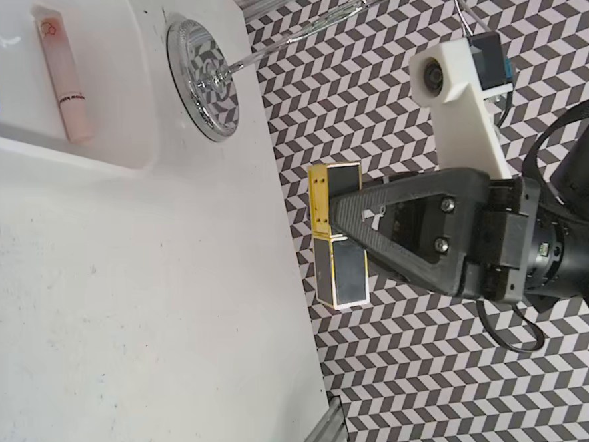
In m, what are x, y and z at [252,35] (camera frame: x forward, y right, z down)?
(0.915, -0.086, -0.354)

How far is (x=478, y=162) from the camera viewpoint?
0.279 m

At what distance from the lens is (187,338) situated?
0.437 m

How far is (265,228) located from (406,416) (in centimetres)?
41.5

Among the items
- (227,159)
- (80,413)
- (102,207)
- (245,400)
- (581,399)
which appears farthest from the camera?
(581,399)

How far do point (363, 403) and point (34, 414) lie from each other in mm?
690

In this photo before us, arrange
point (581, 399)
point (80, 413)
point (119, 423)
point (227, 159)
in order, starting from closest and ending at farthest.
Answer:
point (80, 413)
point (119, 423)
point (227, 159)
point (581, 399)

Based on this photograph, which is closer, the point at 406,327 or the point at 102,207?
the point at 102,207

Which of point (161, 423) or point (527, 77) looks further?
point (527, 77)

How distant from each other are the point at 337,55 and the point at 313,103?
0.094m

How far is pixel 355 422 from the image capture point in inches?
33.67

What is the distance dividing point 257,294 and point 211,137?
0.213 meters

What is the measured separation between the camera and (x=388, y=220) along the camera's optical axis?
27.9 centimetres

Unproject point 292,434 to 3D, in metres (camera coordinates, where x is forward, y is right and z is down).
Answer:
(0.621, -0.005, 0.279)

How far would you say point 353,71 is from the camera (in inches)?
33.78

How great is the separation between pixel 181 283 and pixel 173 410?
116 mm

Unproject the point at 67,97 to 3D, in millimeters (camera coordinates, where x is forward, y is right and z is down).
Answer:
(339, -178, -90)

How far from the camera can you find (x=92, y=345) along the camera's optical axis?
1.043ft

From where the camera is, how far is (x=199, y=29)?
1.990 ft

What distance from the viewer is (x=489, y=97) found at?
27.1cm

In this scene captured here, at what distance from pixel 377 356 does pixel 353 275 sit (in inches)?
25.32

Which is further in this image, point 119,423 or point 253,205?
point 253,205

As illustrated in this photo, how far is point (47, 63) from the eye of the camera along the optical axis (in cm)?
34.0
